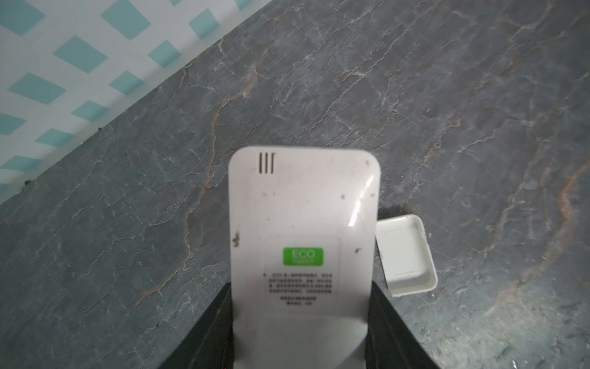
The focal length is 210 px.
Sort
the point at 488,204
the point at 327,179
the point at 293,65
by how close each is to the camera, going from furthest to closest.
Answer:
the point at 293,65 → the point at 488,204 → the point at 327,179

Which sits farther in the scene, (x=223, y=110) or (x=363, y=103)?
(x=223, y=110)

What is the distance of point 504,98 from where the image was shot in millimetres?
175

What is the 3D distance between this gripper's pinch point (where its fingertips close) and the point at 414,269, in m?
0.12

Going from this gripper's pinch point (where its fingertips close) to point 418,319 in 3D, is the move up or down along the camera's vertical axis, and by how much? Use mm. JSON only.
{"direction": "down", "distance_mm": 56}

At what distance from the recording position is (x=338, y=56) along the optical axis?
20.5 cm

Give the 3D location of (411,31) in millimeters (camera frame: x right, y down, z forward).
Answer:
(106, -130, 195)

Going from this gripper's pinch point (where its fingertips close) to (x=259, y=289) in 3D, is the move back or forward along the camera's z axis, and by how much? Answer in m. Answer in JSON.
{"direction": "back", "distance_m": 0.019}

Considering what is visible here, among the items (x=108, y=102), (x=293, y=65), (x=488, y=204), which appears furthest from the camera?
(x=108, y=102)

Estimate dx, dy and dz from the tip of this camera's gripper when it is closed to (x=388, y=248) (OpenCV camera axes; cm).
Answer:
(7.6, 0.4, 7.9)

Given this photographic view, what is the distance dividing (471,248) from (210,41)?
1.128ft

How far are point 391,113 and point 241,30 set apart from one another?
7.14 inches

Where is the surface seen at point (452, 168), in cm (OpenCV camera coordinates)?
(13.1, -0.8, 17.5)

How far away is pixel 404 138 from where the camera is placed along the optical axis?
0.18 metres

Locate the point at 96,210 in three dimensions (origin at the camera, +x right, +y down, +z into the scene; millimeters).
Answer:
(-229, 34, 233)

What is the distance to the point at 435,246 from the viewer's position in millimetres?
171

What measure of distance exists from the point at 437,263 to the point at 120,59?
377 millimetres

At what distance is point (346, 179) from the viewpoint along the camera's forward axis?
6.9 centimetres

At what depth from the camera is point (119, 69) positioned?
9.54 inches

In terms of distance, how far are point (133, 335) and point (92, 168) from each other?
0.18 metres

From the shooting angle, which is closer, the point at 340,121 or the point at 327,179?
the point at 327,179

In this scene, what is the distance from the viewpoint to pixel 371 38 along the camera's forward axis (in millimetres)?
201

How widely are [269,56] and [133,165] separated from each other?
0.19 meters

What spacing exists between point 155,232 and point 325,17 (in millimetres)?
274

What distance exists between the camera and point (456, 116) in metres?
0.18

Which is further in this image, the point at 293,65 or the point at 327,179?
the point at 293,65

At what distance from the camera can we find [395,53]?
0.641ft
